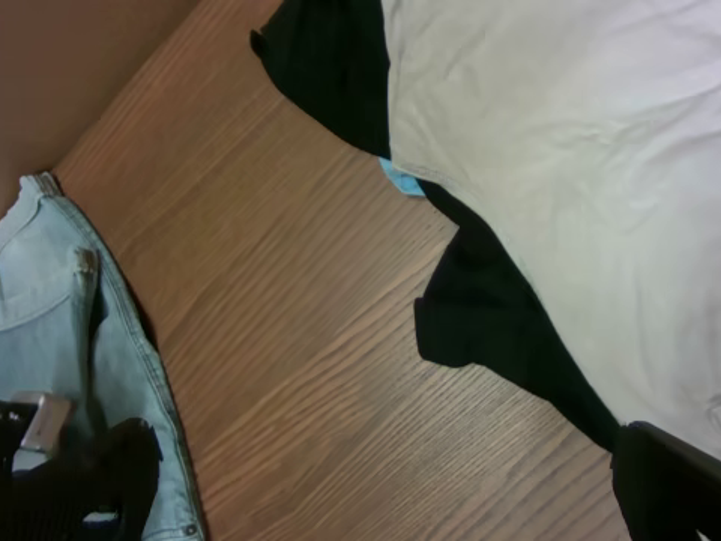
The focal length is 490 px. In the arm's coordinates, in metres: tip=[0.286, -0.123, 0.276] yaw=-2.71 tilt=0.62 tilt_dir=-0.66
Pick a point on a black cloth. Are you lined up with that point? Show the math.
Black cloth: pixel (484, 325)
Where the gripper would land, going straight down: (505, 360)
Gap right in the picture ≈ -0.013 m
Gap up in the picture ≈ 0.025 m
Picture right, in the arm's axes = (cos(yaw), sin(yaw)) = (cos(-2.71), sin(-2.71)) = (-0.908, -0.418)
Picture up, in the arm's axes = (-sin(yaw), cos(yaw)) = (0.418, -0.908)
Move = gap right * picture right + gap up * picture up = -0.013 * (-0.908, -0.418) + 0.025 * (0.418, -0.908) = (0.022, -0.017) m
Goal = tip + move = (0.286, -0.123) + (0.022, -0.017) = (0.308, -0.140) m
Length of the move = sqrt(0.022^2 + (-0.017)^2) = 0.028 m
Lined up (within 0.02 m)? 0.028 >= 0.02, so no
